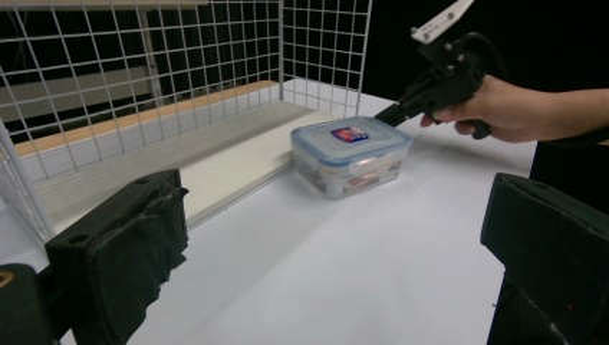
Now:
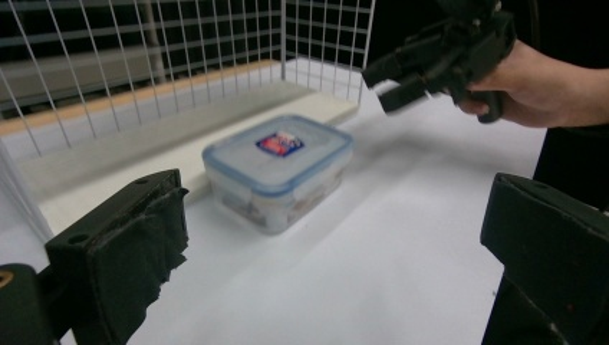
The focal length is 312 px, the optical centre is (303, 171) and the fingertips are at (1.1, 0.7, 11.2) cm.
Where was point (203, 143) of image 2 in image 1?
[207, 163]
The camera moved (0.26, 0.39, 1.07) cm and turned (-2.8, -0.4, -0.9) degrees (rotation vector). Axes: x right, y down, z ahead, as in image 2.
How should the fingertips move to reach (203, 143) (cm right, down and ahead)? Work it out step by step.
Same point in image 1: (207, 163)
Lens distortion: small
Without the rotation = (207, 163) rotated by (2.8, 0.4, 0.9) degrees = (209, 146)
Shift in x = 209 - 203 = 6 px, too small to triangulate
Estimated depth: about 34.6 cm
Right of the camera = (x - centre x) * depth / focal length = (203 - 303) * 34.6 / 312 = -11.1 cm
Down from the camera = (y - centre y) * depth / focal length = (143 - 171) * 34.6 / 312 = -3.1 cm
From the fingertips = (right, down, depth) - fingertips = (-11.1, -3.1, 34.6) - (1.1, 0.7, 11.2) = (-12.2, -3.8, 23.4) cm
Between the fingers? no
